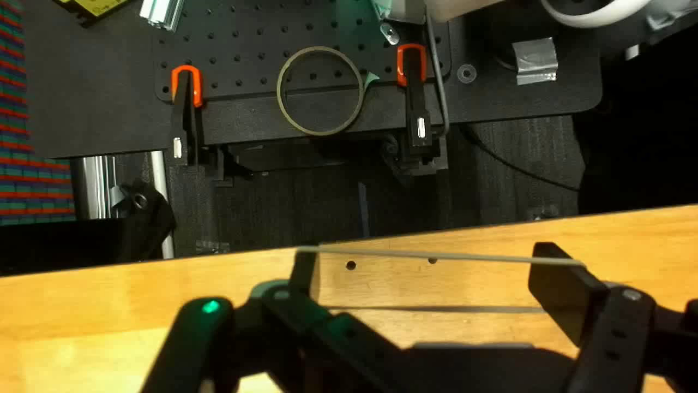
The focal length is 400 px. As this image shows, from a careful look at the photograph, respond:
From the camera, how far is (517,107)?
441 mm

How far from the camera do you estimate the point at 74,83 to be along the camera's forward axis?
48.6 centimetres

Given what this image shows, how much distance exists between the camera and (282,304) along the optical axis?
0.363 feet

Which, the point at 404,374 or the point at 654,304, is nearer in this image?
the point at 404,374

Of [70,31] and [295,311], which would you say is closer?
[295,311]

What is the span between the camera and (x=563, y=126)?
3.947ft

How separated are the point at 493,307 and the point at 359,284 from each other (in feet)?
0.438

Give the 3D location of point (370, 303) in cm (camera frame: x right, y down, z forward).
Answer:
(1.9, 10.4, 39.8)

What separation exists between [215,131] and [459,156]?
899 millimetres

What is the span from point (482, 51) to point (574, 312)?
14.91 inches

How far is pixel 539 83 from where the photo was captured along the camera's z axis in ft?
1.448

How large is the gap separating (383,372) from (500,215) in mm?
1215

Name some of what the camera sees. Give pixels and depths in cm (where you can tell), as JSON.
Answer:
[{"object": "tape roll", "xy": [320, 131], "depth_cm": 45.5}, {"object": "pale rubber band", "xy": [436, 255]}, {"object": "black bench", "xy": [246, 117], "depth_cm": 46.1}]

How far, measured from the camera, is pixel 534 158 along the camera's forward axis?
1207 mm

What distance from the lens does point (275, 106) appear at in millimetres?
458

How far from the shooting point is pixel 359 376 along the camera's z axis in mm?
79

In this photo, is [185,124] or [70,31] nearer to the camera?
[185,124]

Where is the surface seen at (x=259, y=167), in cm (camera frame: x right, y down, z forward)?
(-25.3, -8.5, 110.4)
